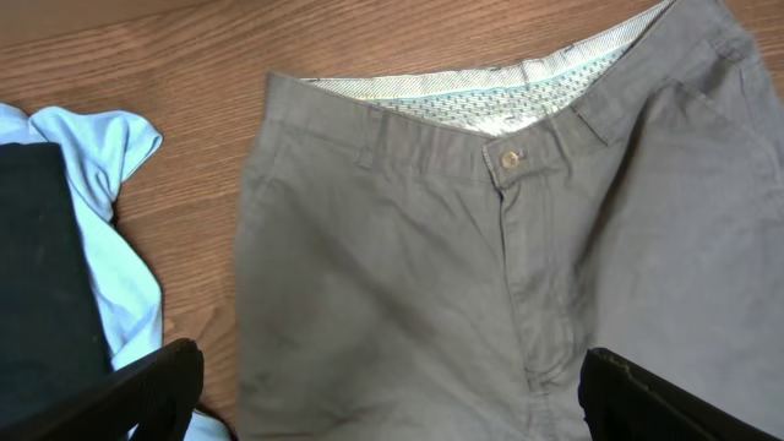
**Question:** Should an alarm that triggers when the button @ (510, 159) is left of the gripper in the camera view stay silent?
**Answer:** yes

**Question:** Where, left or right, would the grey shorts @ (510, 216) be in a top-bottom flipped copy of the picture?
**Answer:** right

